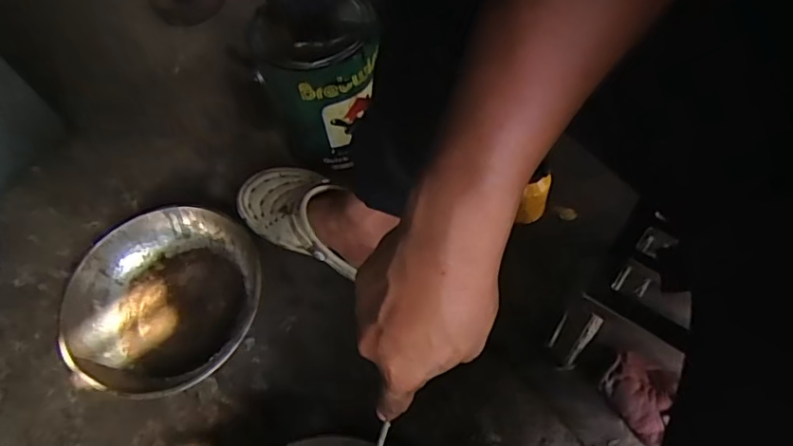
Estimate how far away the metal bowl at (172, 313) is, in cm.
70.8
